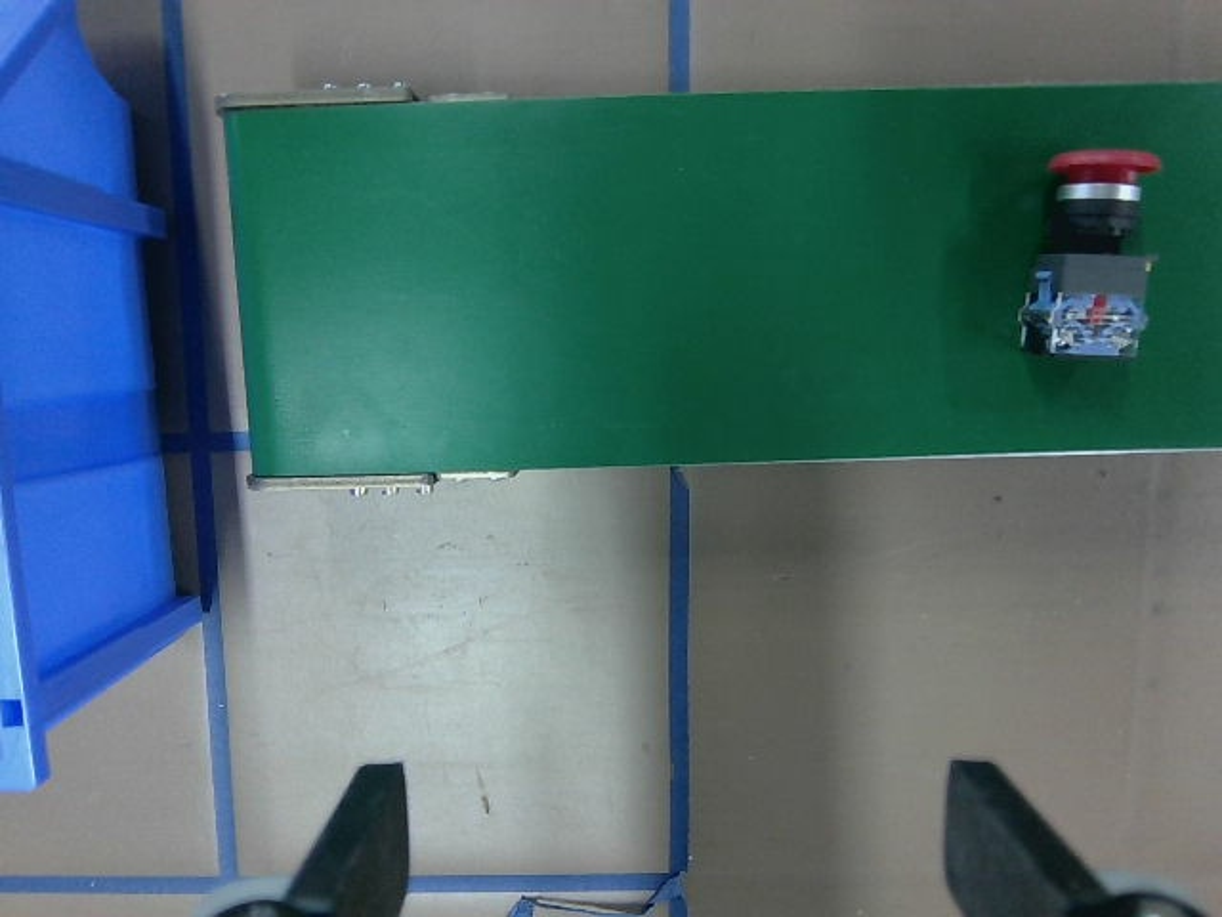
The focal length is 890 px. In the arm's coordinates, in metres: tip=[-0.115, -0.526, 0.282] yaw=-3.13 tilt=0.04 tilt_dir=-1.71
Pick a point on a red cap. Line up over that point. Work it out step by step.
Red cap: at (1083, 167)
Going straight down, the gripper lands at: (642, 531)
Error right in the picture ~ 0.174 m
Error up in the picture ~ 0.155 m
Picture right, in the arm's axes = (cos(yaw), sin(yaw)) = (cos(-3.13), sin(-3.13)) = (-1.000, -0.012)
Picture up, in the arm's axes = (-sin(yaw), cos(yaw)) = (0.012, -1.000)
Move = error right * picture right + error up * picture up = 0.174 * (-1.000, -0.012) + 0.155 * (0.012, -1.000) = (-0.172, -0.157) m
New position = tip + move = (-0.115, -0.526) + (-0.172, -0.157) = (-0.287, -0.683) m
Length of the move = sqrt((-0.172)**2 + (-0.157)**2) = 0.233 m
Lined up before the move (within 0.02 m)? 0.233 >= 0.02, so no
